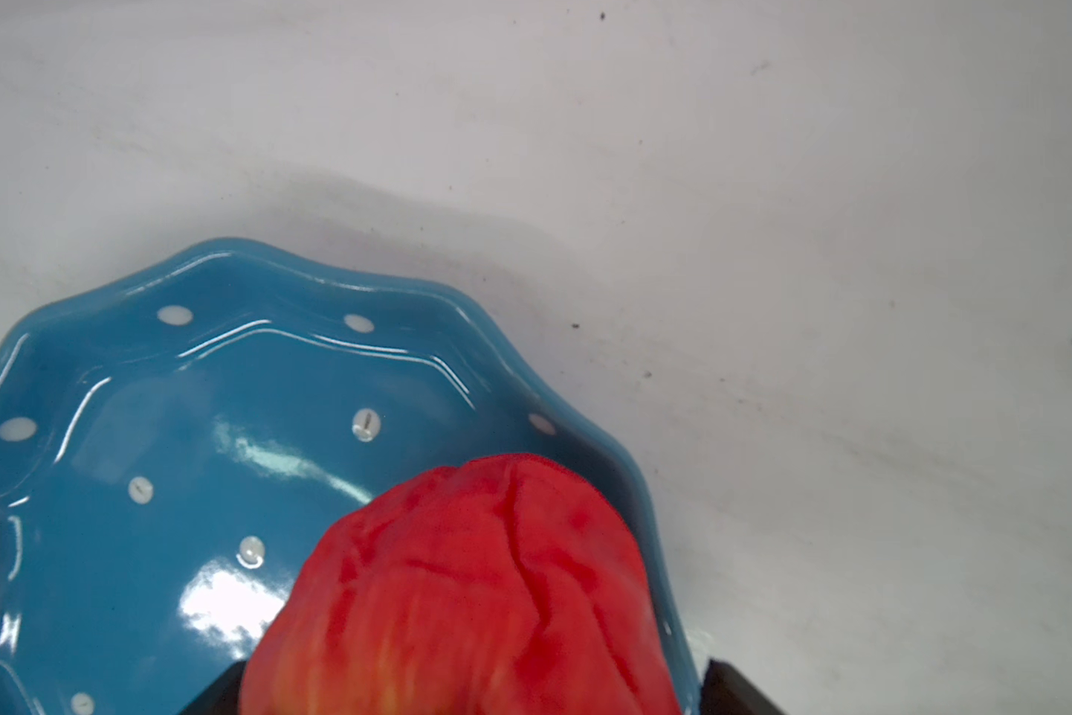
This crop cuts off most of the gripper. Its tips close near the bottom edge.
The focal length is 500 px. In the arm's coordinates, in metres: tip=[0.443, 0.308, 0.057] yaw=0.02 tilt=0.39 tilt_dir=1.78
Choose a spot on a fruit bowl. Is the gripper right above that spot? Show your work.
Fruit bowl: pixel (210, 402)
Where the gripper would land: (494, 609)
Gap right in the picture ≈ -0.068 m
Gap up in the picture ≈ 0.051 m
Picture right, in the arm's axes = (cos(yaw), sin(yaw)) = (cos(0.02), sin(0.02)) = (1.000, 0.020)
Picture up, in the arm's axes = (-sin(yaw), cos(yaw)) = (-0.020, 1.000)
Move = gap right × picture right + gap up × picture up = -0.068 × (1.000, 0.020) + 0.051 × (-0.020, 1.000) = (-0.069, 0.050) m
Target = tip + move = (0.443, 0.308) + (-0.069, 0.050) = (0.374, 0.358) m
Distance to move = √((-0.069)² + 0.050²) = 0.085 m
Lined up (within 0.02 m)? 0.085 ≥ 0.02, so no
